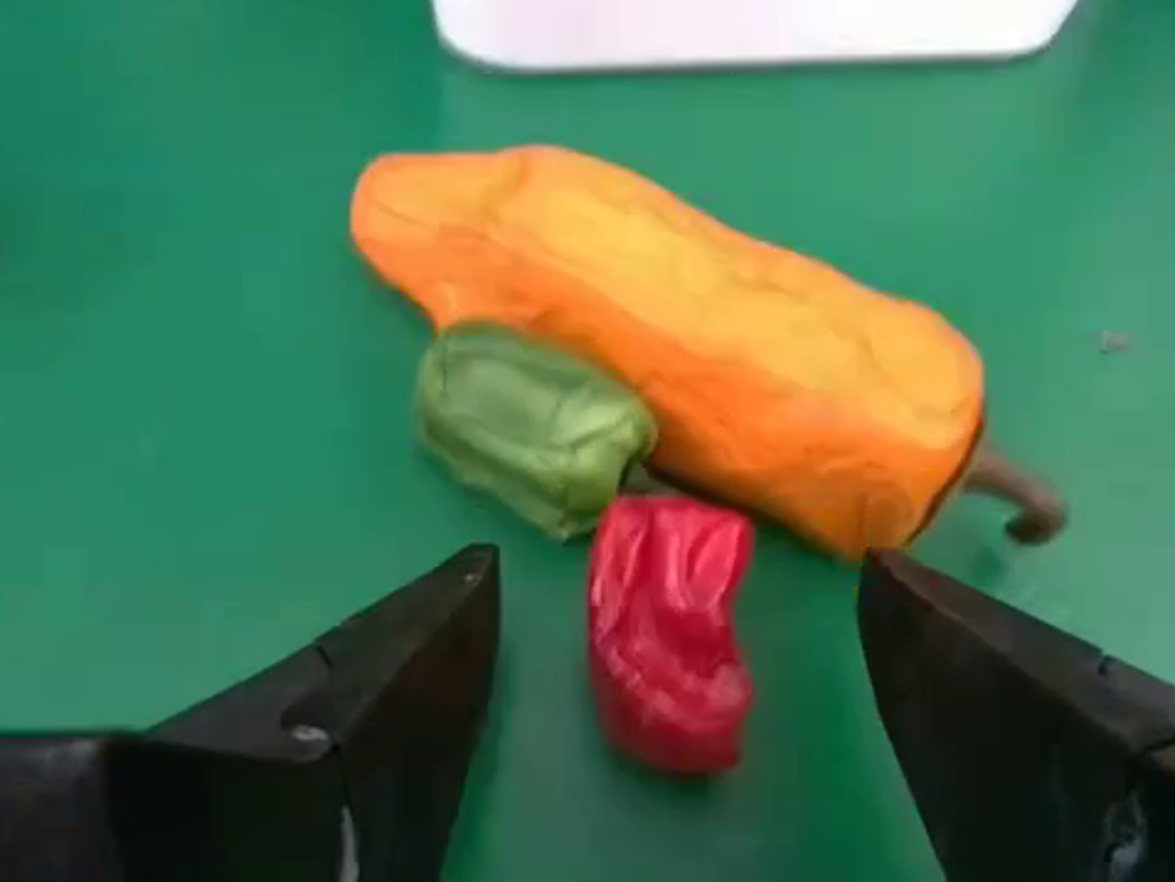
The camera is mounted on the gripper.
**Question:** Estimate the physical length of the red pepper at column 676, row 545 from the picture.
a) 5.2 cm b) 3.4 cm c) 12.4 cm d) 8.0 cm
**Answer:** b)

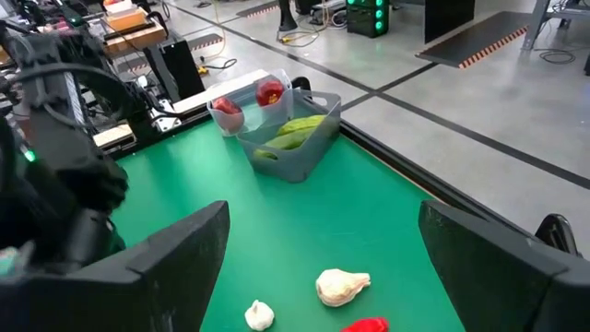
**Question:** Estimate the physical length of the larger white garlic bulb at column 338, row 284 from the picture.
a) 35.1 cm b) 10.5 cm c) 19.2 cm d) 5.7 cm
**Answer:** d)

